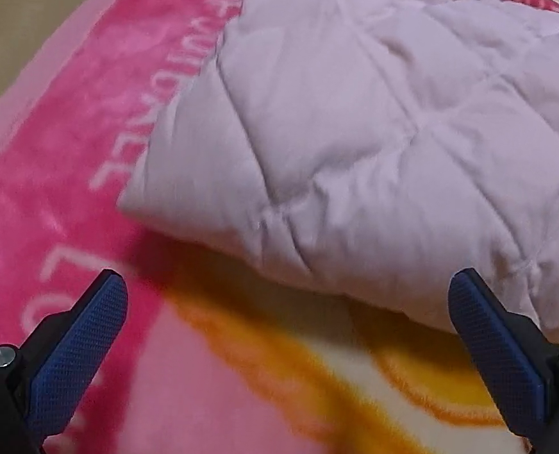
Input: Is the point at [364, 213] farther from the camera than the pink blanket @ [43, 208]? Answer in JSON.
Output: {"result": false}
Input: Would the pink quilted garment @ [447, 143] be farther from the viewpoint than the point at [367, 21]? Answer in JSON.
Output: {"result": false}
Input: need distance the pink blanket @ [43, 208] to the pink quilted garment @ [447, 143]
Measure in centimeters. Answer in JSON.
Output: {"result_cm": 21.9}
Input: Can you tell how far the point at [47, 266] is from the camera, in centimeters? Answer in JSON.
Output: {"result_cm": 18.7}
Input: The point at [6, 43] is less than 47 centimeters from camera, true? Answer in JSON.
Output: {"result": true}
